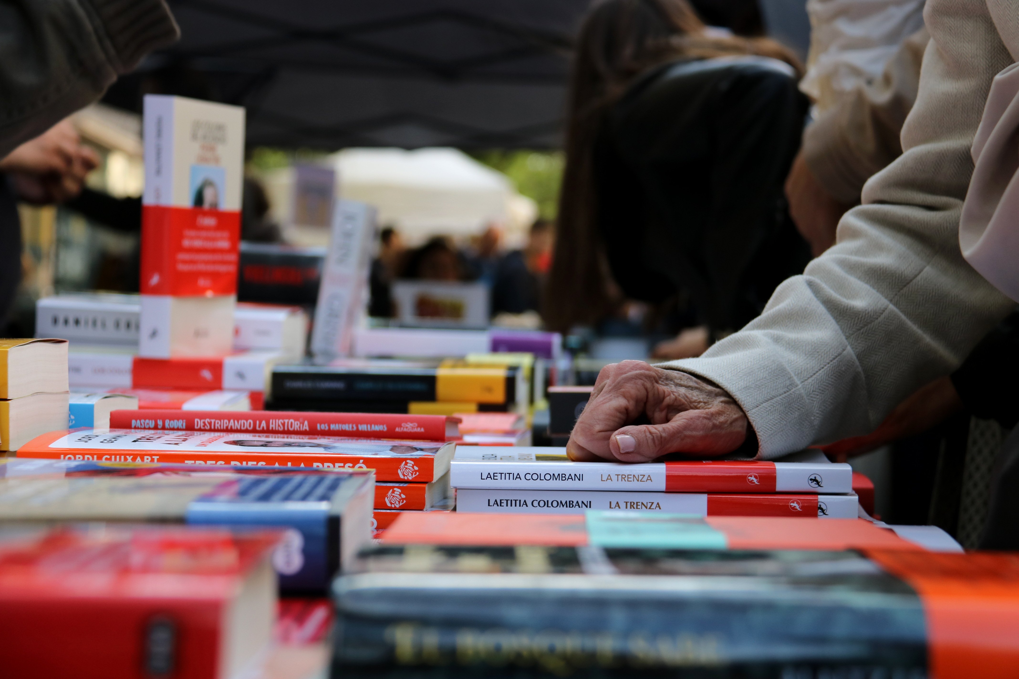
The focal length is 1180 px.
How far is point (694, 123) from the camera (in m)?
1.23
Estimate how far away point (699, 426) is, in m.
0.67
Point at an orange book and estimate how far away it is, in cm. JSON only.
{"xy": [576, 532], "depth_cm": 54.2}
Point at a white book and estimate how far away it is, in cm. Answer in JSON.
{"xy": [645, 473], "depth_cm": 64.4}
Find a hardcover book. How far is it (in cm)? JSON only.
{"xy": [246, 451], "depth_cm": 66.9}
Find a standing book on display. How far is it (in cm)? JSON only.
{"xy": [189, 225], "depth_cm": 91.5}
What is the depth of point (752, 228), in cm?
123.2
